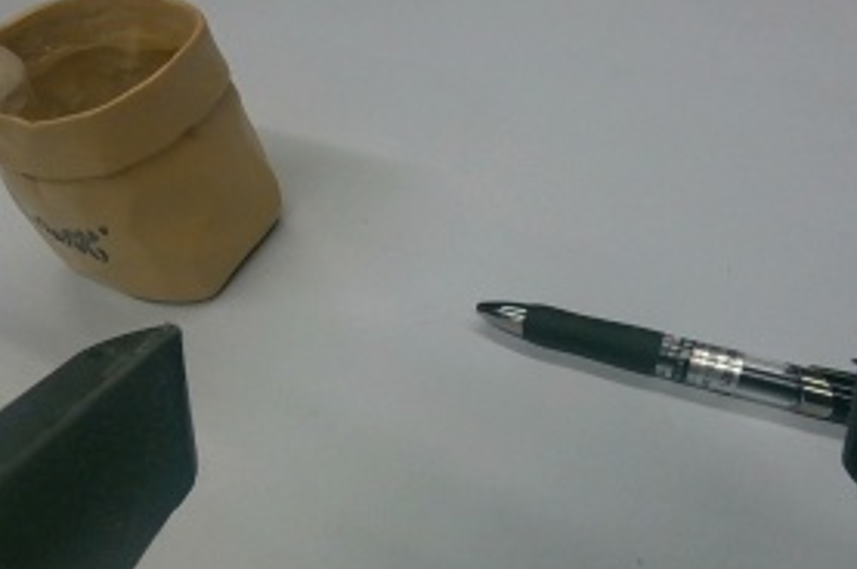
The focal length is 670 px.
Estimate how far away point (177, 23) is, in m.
0.206
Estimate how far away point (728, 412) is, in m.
0.175
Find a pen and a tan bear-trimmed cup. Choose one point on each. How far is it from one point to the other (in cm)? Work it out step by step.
Pen: at (809, 391), depth ≈ 16.6 cm
Tan bear-trimmed cup: at (128, 159), depth ≈ 18.0 cm
Gap in the image plane ≈ 18.6 cm
Depth gap = 18.0 − 16.6 = 1.4 cm
Distance = √(gap in the image plane² + depth gap²) = √(18.6² + 1.4²) = 18.7 cm
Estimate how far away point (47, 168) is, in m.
0.179
